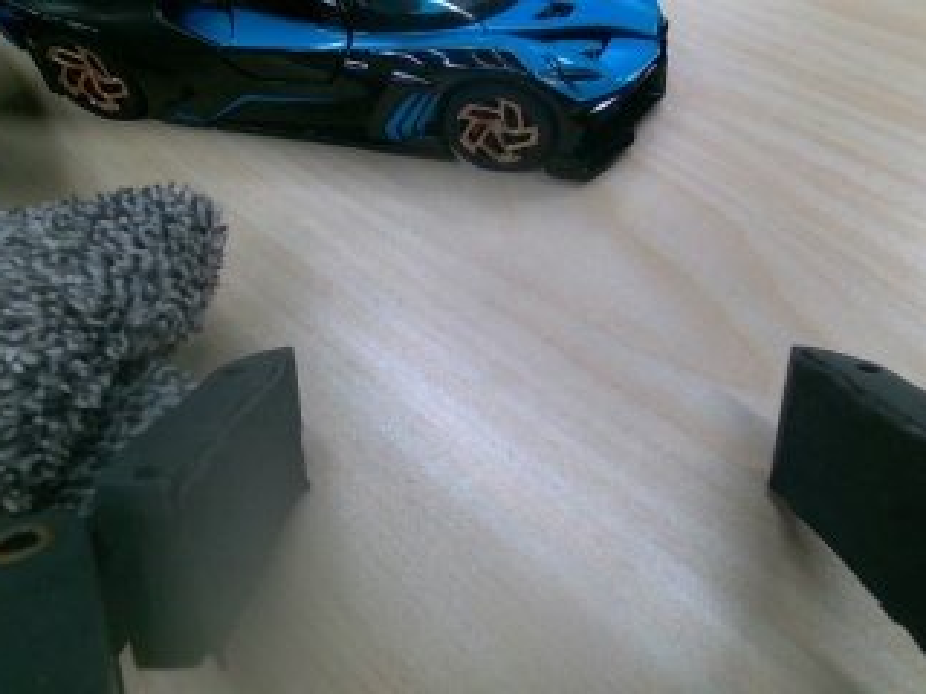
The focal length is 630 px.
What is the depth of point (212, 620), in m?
0.065
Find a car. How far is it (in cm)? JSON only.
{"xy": [348, 56], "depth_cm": 11.9}
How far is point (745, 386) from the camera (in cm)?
10.8
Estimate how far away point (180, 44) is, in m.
0.123
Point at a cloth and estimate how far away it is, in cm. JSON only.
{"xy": [1, 316], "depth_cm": 6.5}
